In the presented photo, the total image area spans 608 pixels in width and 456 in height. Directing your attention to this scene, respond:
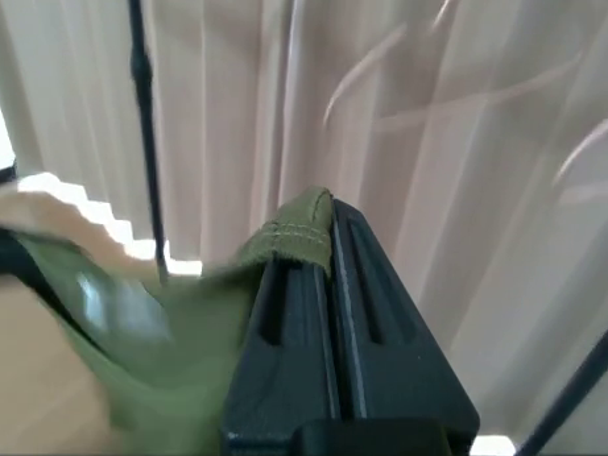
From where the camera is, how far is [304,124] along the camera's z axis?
33.30 inches

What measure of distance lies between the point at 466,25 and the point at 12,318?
128.6cm

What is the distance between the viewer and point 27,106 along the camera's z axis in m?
1.209

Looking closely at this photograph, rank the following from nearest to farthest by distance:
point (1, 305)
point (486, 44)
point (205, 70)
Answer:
point (486, 44)
point (205, 70)
point (1, 305)

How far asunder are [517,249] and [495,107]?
0.914ft

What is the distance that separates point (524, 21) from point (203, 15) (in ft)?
1.778

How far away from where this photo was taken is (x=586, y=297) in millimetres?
809

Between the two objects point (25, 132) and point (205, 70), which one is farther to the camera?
point (25, 132)

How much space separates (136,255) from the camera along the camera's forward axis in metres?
1.403

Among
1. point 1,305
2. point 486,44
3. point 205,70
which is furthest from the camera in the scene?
point 1,305

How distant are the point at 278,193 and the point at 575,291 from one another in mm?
621

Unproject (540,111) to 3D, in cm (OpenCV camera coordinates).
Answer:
(36.8, -18.2, 67.4)

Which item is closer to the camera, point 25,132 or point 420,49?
point 420,49

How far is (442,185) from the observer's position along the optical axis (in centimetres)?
80.8

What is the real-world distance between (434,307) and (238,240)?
51.6 cm

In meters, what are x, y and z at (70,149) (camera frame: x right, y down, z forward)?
(-0.691, -0.232, 1.233)

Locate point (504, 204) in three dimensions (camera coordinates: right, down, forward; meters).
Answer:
(0.359, -0.041, 0.776)

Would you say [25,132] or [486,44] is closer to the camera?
[486,44]

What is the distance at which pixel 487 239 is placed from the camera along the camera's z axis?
0.826 metres

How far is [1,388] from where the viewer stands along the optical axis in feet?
3.235

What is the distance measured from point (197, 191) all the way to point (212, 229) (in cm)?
10.6

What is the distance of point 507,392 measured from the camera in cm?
101.6

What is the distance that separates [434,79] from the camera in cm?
71.3
